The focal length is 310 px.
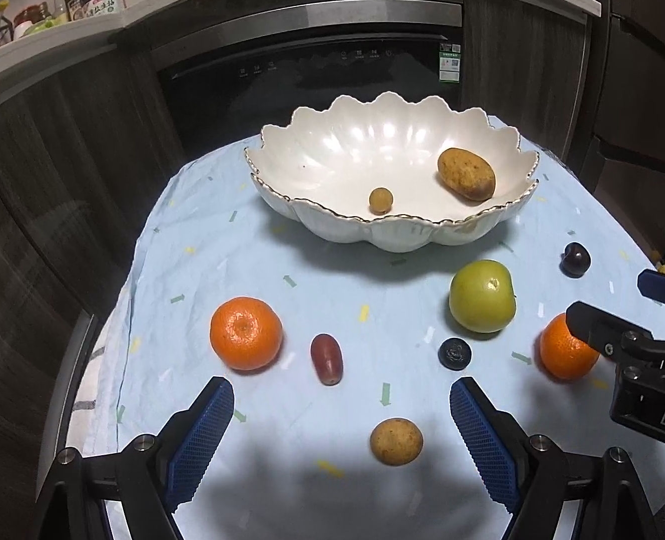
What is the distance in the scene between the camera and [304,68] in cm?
47.8

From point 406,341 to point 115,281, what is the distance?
0.446 meters

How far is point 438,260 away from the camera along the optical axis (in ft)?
0.794

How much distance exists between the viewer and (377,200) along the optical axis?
0.270m

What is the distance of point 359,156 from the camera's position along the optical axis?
35.9 centimetres

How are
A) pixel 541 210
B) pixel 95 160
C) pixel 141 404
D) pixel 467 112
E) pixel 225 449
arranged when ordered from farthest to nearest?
1. pixel 95 160
2. pixel 467 112
3. pixel 541 210
4. pixel 141 404
5. pixel 225 449

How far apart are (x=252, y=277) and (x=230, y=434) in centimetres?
13.0

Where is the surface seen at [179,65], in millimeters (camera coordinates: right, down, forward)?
(-290, -398, 436)

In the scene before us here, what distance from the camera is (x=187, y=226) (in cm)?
30.8

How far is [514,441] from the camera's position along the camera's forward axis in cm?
6.4

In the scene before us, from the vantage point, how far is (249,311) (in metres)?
0.183

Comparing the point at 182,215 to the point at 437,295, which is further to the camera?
the point at 182,215

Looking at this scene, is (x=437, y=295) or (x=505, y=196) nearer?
(x=437, y=295)

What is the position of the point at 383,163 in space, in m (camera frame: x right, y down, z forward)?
(0.060, -0.126, 0.345)

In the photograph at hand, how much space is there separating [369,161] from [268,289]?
207 mm

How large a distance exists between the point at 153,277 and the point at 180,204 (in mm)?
120

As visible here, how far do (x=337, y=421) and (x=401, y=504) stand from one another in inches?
2.44

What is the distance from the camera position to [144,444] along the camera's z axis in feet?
0.207

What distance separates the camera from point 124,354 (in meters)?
0.207

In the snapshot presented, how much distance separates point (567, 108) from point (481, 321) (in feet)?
2.308

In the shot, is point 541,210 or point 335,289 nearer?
point 335,289

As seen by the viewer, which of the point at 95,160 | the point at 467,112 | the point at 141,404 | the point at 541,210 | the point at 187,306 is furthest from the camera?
the point at 95,160

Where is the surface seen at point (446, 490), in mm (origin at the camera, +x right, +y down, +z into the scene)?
(61, 117, 124)
